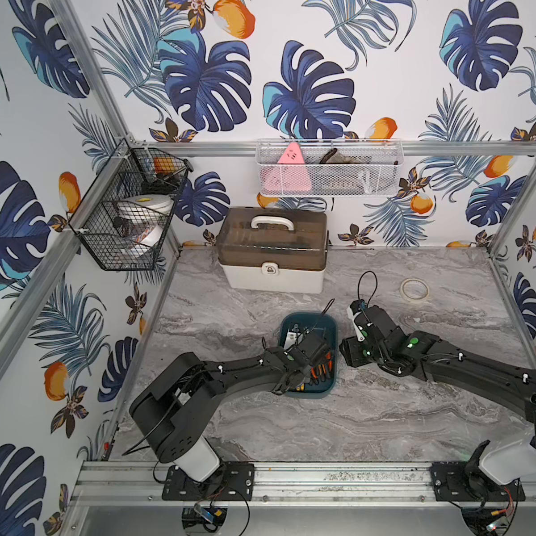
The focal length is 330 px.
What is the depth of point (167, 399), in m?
0.482
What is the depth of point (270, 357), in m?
0.642
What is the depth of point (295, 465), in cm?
79.3
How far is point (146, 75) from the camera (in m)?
0.817
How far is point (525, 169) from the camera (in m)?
1.019
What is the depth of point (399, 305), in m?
1.075
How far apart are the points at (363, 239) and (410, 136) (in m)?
0.400
